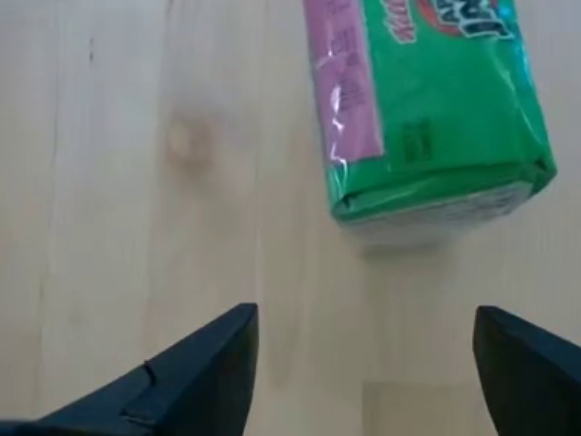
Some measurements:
For the fingers to point straight at the green box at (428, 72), how much horizontal and vertical travel is needed? Use a full sentence.
Relative to where the gripper currently aims, the green box lies 0.9 centimetres right and 5.3 centimetres up.
Could you estimate how far the green box is from the camera? Use a full sentence.
In this image, the depth of the green box is roughly 8.6 centimetres.
